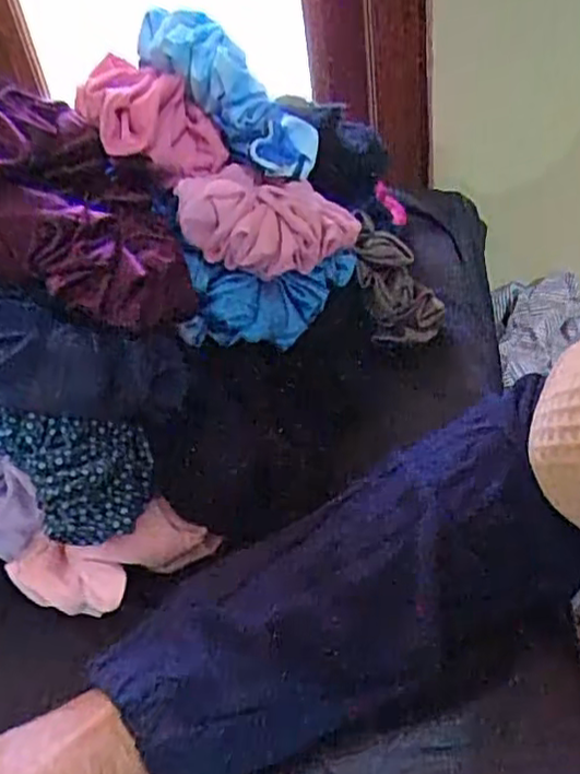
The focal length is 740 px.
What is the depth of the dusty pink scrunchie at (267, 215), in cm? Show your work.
Edge pixels: (173, 194), (355, 243)
Real size ~ 10.3 cm
Size in pixels = sqrt((355 - 173)**2 + (243 - 194)**2) = 188 px
Distance from the camera = focal length * real size / size in pixels = 740 * 10.3 / 188 = 40.5 cm
